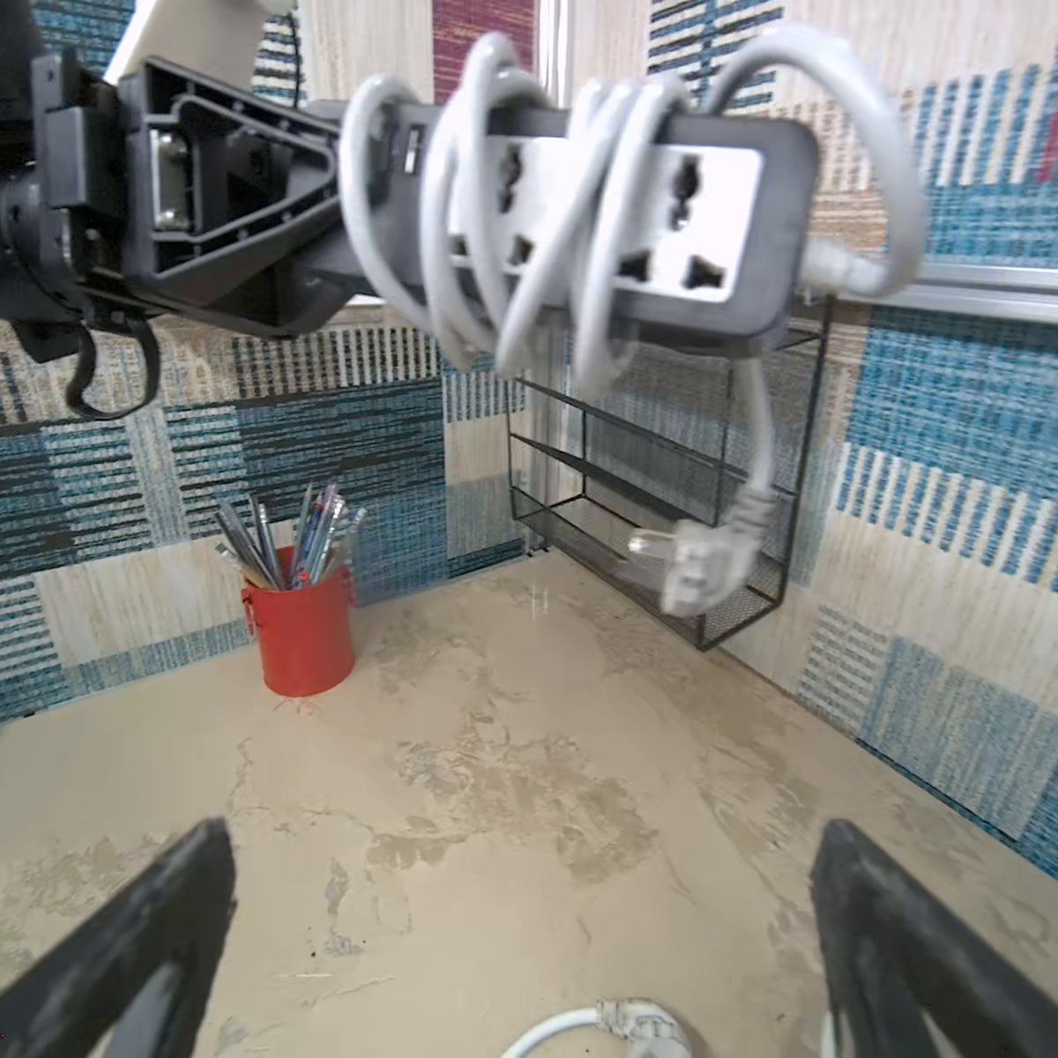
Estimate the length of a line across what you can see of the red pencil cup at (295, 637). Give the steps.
Physical size ≈ 8.5 cm
Endpoints: (259, 644), (348, 627)
Size in pixels = sqrt((348 - 259)^2 + (644 - 627)^2) = 91 px
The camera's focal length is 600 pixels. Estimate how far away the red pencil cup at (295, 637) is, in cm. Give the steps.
Distance from the camera = focal length * physical size / size in pixels = 600 * 8.5 / 91 = 56.0 cm
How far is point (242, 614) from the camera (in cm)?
74.3
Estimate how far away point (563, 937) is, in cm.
40.1
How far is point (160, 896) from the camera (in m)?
0.08
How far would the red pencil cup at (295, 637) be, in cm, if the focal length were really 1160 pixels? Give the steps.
Distance from the camera = focal length * physical size / size in pixels = 1160 * 8.5 / 91 = 108.4 cm
